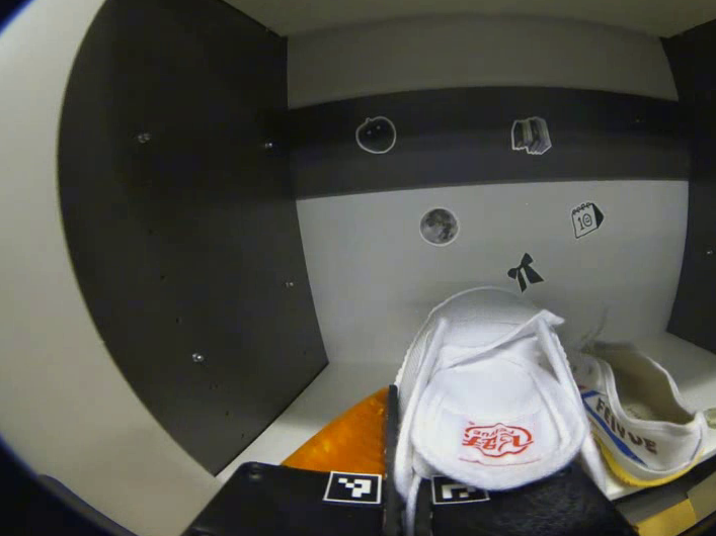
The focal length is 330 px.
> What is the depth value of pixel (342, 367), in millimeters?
387 mm
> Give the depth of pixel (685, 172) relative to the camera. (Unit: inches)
9 in
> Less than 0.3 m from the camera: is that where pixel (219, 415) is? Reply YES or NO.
YES
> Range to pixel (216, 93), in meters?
0.21 m
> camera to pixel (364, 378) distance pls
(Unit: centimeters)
35 cm
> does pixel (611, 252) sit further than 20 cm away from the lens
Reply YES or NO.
YES
